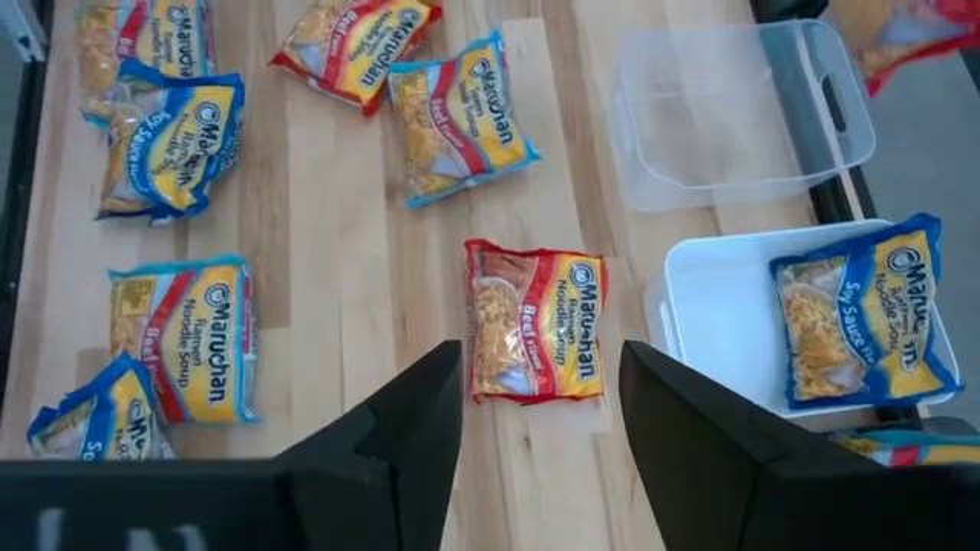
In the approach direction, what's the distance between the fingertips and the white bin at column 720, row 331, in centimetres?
Around 29.1 cm forward.
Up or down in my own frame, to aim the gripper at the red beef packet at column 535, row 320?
Move down.
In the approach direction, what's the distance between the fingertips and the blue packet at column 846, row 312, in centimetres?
Around 25.1 cm forward.
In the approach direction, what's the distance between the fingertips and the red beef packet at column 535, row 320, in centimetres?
Around 26.8 cm forward.
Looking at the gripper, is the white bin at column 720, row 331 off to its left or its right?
It's right for the white bin at column 720, row 331.
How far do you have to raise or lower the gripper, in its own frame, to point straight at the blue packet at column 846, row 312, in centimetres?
Shift 10.2 cm down.
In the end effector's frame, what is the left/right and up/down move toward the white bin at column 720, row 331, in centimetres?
It's 18.6 cm right and 13.8 cm down.
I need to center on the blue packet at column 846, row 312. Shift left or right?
Going by the photo, right.
